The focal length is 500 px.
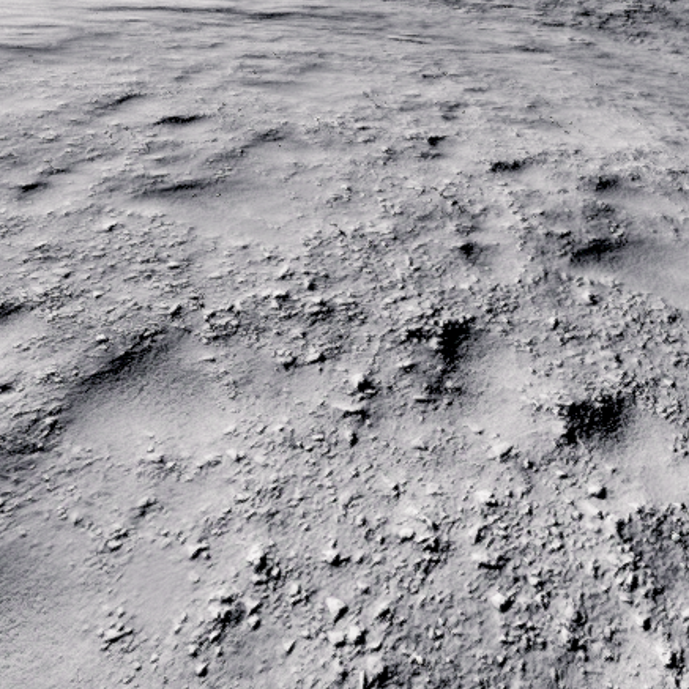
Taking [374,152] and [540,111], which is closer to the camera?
[374,152]

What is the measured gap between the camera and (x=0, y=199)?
4.51 m

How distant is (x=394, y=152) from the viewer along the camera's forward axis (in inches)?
252

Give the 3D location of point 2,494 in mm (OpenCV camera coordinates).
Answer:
(-1639, 721, 2313)

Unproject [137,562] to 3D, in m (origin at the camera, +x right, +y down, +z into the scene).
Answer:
(-0.92, 0.97, 2.15)

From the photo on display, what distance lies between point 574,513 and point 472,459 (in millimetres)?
582

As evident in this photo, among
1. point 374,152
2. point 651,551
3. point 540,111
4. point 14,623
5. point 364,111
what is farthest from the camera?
point 540,111

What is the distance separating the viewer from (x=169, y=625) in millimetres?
1971

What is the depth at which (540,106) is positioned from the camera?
9.33m

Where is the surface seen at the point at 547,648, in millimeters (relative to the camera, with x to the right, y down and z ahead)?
(866, 1305, 2109)

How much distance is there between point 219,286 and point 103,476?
5.88 feet

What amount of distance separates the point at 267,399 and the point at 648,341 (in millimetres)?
2998

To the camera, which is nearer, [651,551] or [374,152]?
[651,551]

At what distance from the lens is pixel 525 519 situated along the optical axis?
102 inches

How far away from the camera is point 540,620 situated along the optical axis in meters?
2.20

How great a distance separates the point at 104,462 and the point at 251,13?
1477 cm

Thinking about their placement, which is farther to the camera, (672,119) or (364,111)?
(672,119)

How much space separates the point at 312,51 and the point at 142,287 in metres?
8.91

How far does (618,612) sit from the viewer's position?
7.47ft

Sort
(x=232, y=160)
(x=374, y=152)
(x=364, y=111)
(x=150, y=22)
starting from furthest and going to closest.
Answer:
1. (x=150, y=22)
2. (x=364, y=111)
3. (x=374, y=152)
4. (x=232, y=160)

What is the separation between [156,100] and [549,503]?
6.93m

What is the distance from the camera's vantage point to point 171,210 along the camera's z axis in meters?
4.66

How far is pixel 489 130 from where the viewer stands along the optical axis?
7649mm
